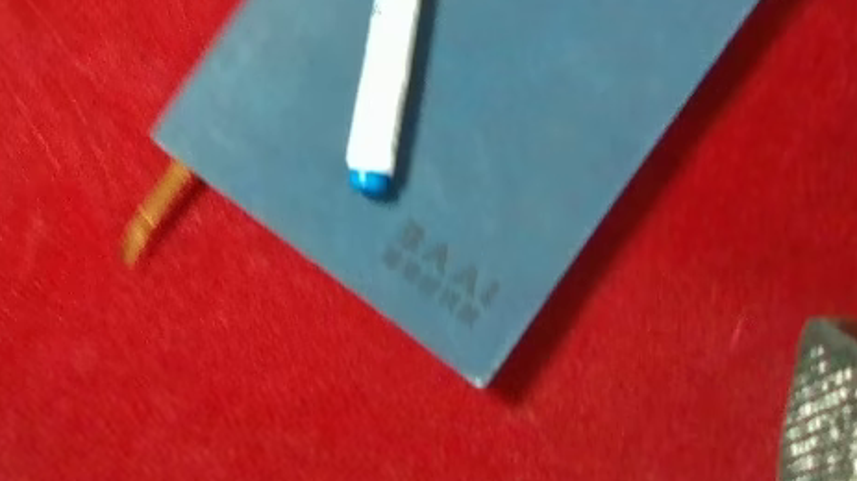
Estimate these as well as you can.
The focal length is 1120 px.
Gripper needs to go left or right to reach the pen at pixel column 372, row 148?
Right
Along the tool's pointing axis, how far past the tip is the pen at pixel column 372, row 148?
26.9 cm
